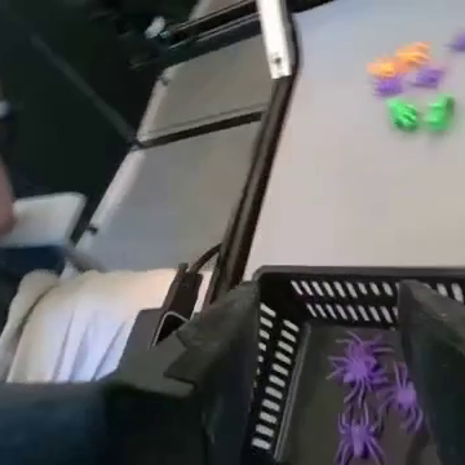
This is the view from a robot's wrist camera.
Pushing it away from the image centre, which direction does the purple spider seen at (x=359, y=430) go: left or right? right
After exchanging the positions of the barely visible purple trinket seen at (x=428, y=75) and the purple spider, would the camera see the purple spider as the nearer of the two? no
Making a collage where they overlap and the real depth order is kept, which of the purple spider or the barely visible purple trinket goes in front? the purple spider
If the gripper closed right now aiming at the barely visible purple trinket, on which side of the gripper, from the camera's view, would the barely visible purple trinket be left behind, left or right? right
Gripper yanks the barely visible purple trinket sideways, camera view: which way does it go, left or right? left
